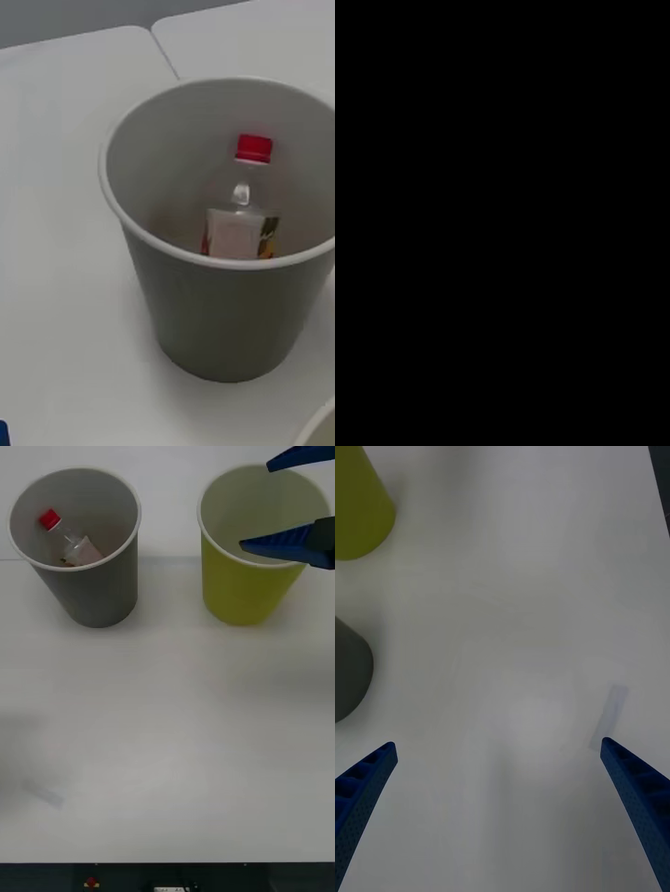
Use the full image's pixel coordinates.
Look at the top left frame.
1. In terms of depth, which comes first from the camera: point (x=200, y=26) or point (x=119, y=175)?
point (x=119, y=175)
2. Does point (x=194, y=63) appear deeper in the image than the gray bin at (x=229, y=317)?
yep
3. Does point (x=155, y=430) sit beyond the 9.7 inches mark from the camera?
yep
